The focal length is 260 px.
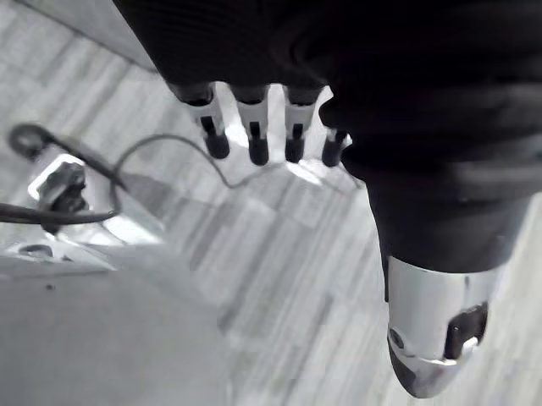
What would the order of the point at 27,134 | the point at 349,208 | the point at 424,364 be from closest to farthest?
the point at 424,364 < the point at 27,134 < the point at 349,208

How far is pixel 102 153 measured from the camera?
525 mm

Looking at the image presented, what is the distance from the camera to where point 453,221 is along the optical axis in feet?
0.222

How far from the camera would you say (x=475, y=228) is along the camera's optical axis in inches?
2.67

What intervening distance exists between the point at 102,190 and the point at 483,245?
0.606 metres

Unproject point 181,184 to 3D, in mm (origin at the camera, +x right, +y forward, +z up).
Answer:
(-215, 573, 59)

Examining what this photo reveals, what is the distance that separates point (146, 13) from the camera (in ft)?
0.227

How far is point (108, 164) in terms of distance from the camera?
0.526m

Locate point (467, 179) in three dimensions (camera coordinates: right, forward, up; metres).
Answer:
(0.044, 0.059, 0.007)

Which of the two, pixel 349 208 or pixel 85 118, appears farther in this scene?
pixel 349 208

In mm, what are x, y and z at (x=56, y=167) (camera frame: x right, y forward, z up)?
(-428, 497, 85)

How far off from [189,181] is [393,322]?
1.796 feet

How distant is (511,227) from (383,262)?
1.58 inches

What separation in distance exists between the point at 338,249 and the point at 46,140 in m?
0.683

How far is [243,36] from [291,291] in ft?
2.086

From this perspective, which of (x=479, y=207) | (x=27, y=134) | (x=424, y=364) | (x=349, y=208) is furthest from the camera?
(x=349, y=208)

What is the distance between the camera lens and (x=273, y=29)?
0.064 m

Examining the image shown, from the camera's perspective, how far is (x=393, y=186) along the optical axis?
0.070 meters

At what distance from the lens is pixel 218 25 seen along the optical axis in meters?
0.067

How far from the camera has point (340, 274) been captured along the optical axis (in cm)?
68.2

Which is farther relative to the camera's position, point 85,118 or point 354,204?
point 354,204

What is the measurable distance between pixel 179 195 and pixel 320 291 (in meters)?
0.421

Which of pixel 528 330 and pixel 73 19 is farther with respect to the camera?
pixel 528 330
